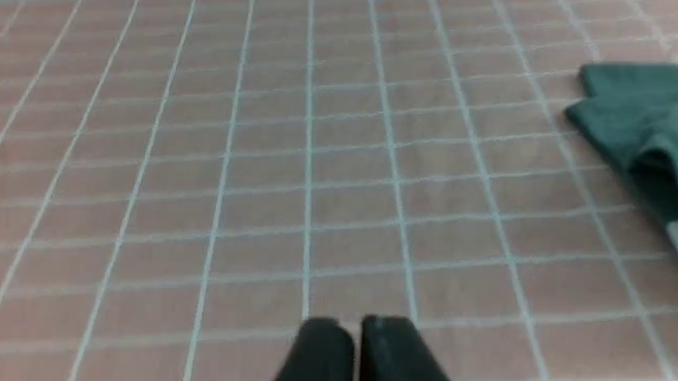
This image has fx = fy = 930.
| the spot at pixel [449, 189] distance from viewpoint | 20 in |
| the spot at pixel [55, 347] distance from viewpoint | 16 in |
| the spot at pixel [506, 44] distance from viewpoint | 26 in |
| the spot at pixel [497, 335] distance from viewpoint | 16 in |
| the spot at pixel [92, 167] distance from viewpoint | 21 in |
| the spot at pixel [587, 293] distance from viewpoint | 16 in |
